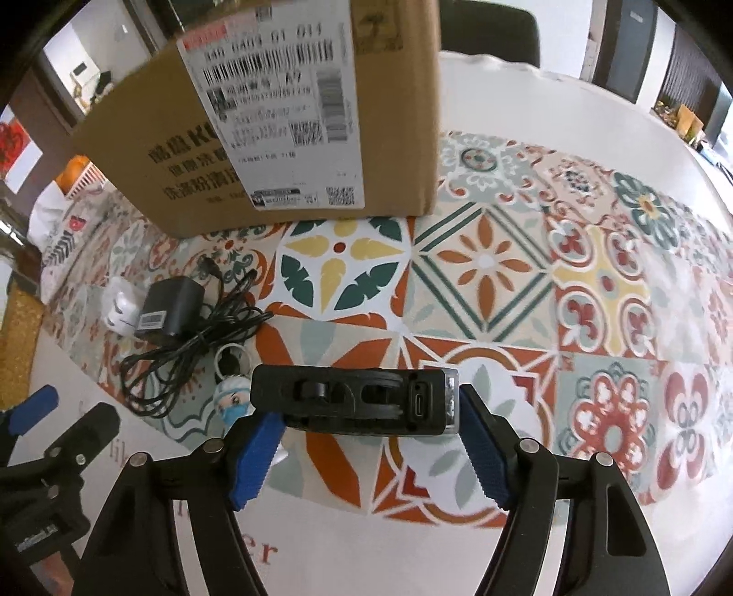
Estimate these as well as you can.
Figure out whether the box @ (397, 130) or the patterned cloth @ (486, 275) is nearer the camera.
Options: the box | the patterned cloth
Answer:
the box
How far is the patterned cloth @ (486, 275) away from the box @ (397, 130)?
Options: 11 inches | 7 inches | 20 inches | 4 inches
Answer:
4 inches
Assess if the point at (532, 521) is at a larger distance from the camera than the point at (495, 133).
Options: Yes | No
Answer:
No
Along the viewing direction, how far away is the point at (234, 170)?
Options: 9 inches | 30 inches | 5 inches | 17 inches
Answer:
5 inches
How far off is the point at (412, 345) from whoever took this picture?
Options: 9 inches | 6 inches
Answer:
6 inches
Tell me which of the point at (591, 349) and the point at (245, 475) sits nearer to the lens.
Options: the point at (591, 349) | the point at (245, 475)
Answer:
the point at (245, 475)
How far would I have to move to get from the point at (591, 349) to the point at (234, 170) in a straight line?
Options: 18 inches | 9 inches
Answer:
9 inches
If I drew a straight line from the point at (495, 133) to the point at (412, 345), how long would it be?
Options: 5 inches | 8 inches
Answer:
8 inches
